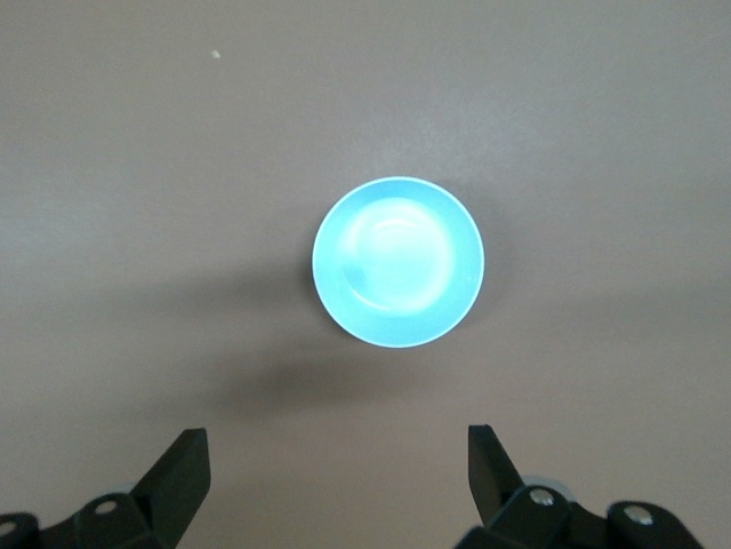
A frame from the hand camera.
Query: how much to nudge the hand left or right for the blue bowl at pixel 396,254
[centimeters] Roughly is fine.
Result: right: 3 cm
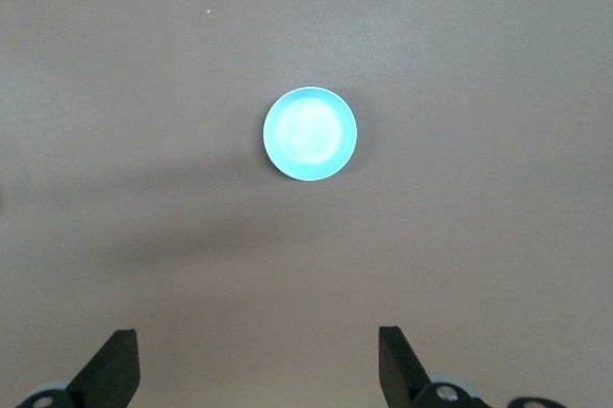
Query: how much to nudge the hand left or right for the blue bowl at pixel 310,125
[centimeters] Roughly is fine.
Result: right: 5 cm
